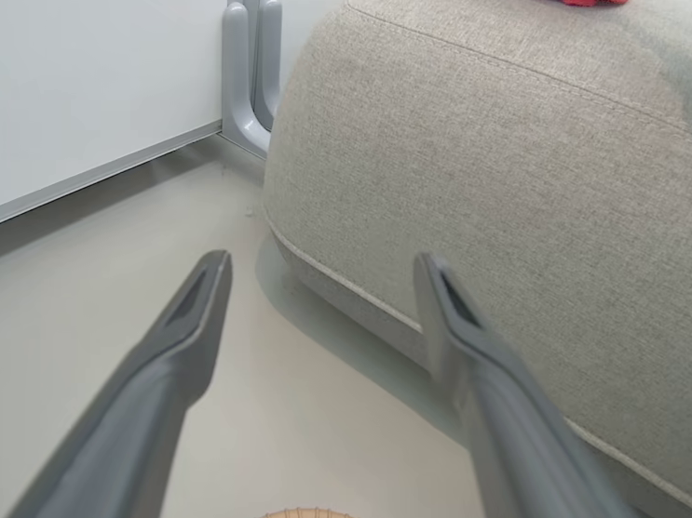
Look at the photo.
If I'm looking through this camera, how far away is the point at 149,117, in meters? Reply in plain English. From the viewpoint of this photo, the point at 149,117 is 0.537 meters away.
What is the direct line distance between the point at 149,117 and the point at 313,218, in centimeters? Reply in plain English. The point at 149,117 and the point at 313,218 are 30.1 centimeters apart.
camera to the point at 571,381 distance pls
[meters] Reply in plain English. From the lens, the point at 571,381 is about 0.325 meters away.
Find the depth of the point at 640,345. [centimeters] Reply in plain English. Looking through the camera, the point at 640,345 is about 28.7 centimeters away.
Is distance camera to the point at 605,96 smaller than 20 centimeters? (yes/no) No.
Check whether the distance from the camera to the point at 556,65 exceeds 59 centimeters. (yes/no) No.
